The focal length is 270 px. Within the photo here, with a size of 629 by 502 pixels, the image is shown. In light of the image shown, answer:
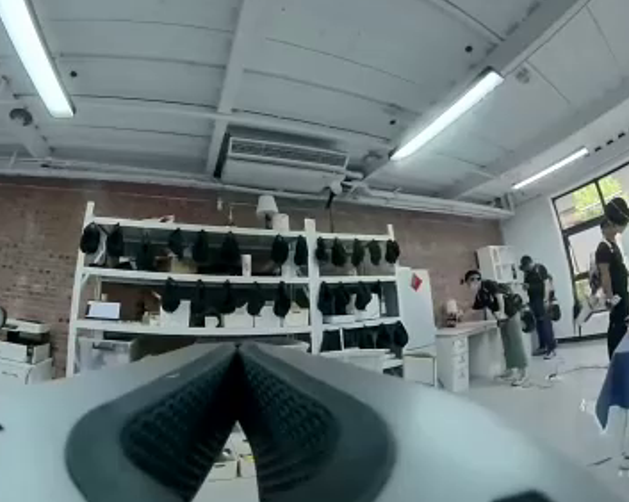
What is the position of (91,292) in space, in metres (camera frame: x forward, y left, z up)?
(2.035, 2.100, -0.487)

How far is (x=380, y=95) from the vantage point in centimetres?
225.9

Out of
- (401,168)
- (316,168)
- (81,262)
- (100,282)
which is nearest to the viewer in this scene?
(81,262)

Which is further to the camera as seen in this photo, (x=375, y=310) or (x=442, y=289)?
(x=442, y=289)

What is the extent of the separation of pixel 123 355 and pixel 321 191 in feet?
9.32

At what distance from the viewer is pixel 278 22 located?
1403 mm

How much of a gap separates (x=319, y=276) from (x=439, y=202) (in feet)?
8.49

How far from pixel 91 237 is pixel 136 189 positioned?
1.07 meters

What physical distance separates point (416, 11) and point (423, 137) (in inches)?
42.01

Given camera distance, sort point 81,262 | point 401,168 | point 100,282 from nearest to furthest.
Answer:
point 81,262 → point 100,282 → point 401,168

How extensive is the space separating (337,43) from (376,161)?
1716 mm

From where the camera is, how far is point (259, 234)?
7.761 feet

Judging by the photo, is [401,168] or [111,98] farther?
[401,168]

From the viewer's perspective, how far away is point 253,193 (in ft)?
10.36

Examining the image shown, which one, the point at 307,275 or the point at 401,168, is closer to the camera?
the point at 307,275

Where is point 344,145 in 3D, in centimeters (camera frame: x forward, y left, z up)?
(292.9, -37.4, 117.5)

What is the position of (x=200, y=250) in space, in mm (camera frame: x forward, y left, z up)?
(2068, 924, -9)

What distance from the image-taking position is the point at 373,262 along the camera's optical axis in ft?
9.46

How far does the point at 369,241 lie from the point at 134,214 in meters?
2.57

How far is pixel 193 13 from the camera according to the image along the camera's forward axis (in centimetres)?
118.6

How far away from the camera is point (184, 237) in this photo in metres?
2.08

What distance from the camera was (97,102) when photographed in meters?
1.59

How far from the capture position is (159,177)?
2564 mm
